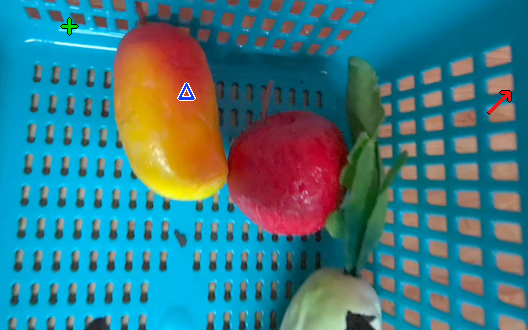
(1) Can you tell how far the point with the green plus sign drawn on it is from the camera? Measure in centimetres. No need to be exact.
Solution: Approximately 16 cm
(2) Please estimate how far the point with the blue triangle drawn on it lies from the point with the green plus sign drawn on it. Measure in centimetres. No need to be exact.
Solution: Approximately 8 cm
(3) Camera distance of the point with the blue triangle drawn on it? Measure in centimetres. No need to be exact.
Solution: Approximately 14 cm
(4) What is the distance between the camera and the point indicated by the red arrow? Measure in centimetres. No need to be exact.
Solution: Approximately 14 cm
